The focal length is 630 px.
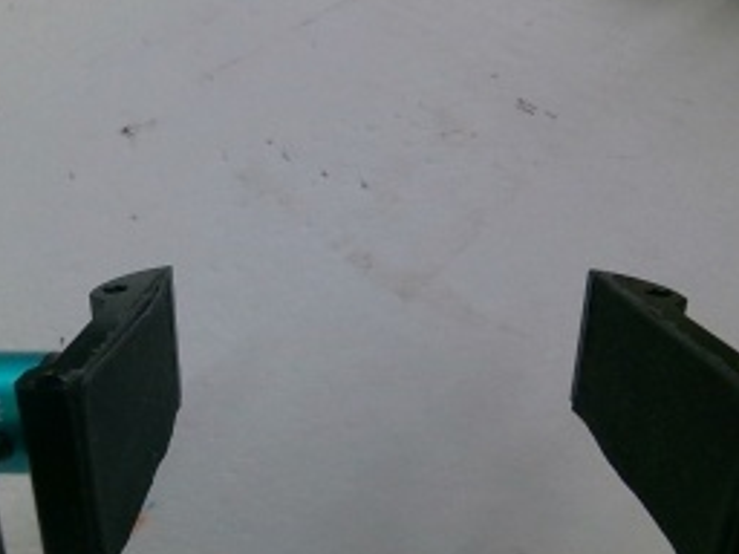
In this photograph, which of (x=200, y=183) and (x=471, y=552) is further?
(x=200, y=183)

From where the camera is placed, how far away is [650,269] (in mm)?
195

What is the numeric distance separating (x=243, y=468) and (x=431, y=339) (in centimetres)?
6.1

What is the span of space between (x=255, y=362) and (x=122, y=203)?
77 millimetres

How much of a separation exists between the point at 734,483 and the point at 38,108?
243 mm

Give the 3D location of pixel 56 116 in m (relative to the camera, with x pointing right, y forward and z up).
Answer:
(-0.117, 0.225, 0.060)

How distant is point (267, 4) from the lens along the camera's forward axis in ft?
0.916

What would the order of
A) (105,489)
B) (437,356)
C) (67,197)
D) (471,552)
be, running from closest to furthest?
(105,489) → (471,552) → (437,356) → (67,197)

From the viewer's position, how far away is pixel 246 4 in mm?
279

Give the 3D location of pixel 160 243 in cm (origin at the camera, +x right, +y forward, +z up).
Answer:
(-6.5, 19.1, 1.0)

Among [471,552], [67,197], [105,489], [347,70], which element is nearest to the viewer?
[105,489]

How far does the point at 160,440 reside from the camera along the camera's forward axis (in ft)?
0.307

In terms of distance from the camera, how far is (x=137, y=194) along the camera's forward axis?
20.3 cm

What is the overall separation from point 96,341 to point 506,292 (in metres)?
0.133

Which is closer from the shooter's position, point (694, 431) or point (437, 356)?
point (694, 431)

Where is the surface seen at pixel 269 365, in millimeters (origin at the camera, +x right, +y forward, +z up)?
(-27, 167, -24)

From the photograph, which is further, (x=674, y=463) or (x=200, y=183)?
(x=200, y=183)

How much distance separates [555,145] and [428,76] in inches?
2.27

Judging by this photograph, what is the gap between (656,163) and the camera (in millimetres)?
224

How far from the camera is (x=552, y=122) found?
23.5 centimetres

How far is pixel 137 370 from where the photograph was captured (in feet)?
0.275

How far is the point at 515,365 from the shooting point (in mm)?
172

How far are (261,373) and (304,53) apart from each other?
149 mm
